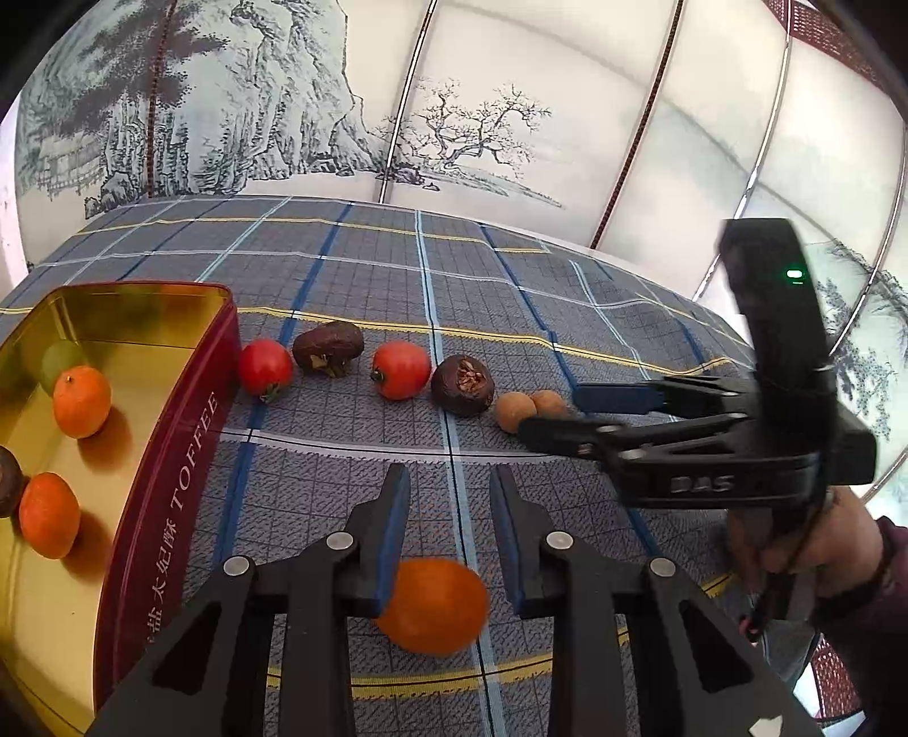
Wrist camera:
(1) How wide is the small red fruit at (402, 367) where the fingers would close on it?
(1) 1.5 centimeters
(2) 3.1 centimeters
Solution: 2
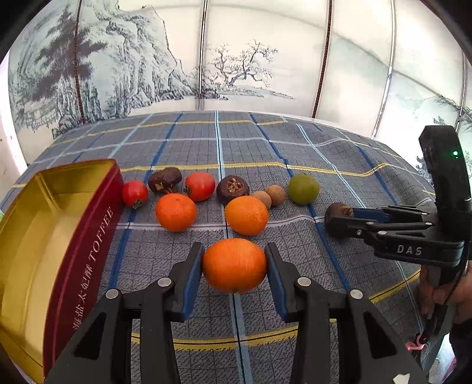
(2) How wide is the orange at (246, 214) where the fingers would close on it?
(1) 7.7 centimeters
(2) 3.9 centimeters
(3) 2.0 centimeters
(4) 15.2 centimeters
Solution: 2
